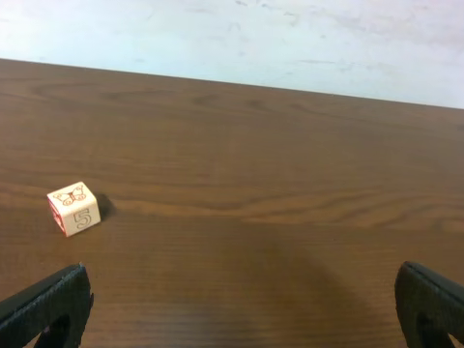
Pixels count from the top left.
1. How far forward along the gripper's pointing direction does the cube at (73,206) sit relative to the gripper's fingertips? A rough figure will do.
149 millimetres
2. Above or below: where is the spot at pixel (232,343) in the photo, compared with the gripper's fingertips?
below
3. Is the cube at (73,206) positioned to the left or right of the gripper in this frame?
left
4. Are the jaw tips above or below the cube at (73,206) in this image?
below
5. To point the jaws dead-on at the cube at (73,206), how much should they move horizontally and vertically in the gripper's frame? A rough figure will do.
left: 136 millimetres, down: 61 millimetres
